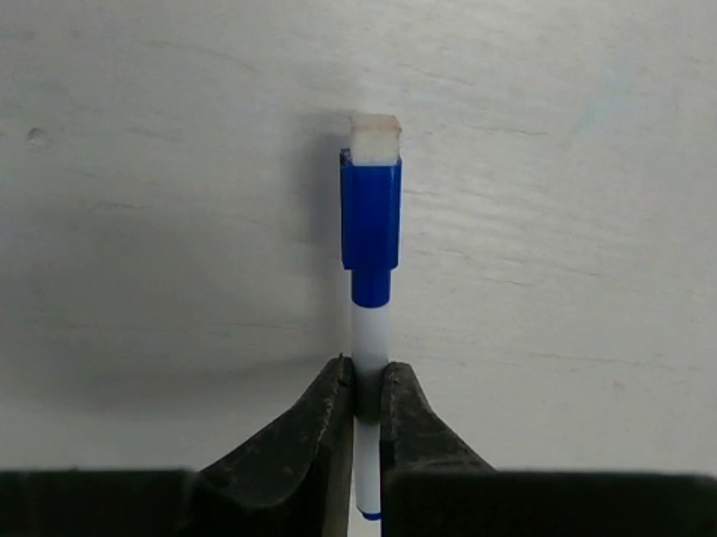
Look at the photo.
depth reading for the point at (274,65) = 13.0 centimetres
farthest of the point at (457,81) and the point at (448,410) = The point at (448,410)
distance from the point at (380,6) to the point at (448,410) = 11.2 centimetres
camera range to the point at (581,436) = 19.0 centimetres
